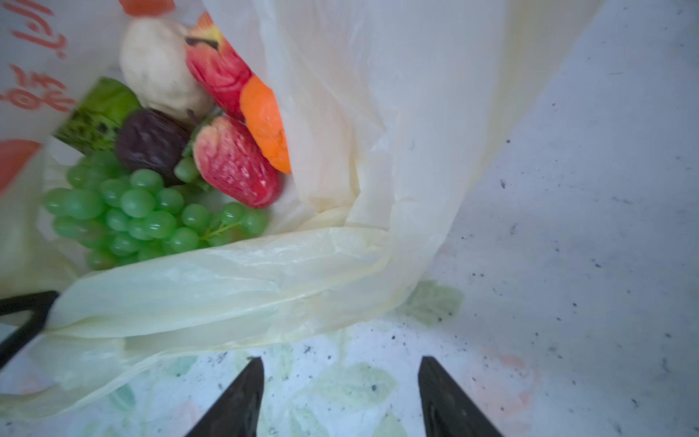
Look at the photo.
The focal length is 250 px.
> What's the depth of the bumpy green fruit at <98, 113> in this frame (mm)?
About 192 millimeters from the camera.
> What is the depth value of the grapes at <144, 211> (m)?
Roughly 0.175 meters from the viewpoint.
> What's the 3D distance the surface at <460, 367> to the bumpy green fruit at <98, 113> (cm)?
Close to 31.8 centimeters.
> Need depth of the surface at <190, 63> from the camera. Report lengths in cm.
Estimated at 18.3 centimeters.
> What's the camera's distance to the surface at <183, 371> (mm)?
It's roughly 198 millimeters from the lens.
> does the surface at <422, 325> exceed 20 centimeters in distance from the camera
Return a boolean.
false
